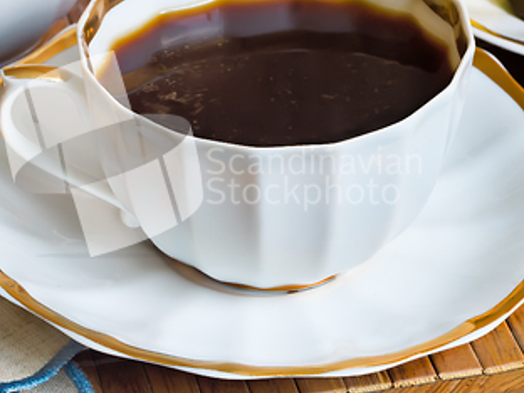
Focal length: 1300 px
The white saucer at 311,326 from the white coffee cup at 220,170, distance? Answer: 4.5 cm
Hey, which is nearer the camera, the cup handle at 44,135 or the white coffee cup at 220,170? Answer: the white coffee cup
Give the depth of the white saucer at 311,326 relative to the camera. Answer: 28.7 cm
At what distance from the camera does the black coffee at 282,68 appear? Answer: 30.1 cm
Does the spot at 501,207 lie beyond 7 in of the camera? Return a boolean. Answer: true
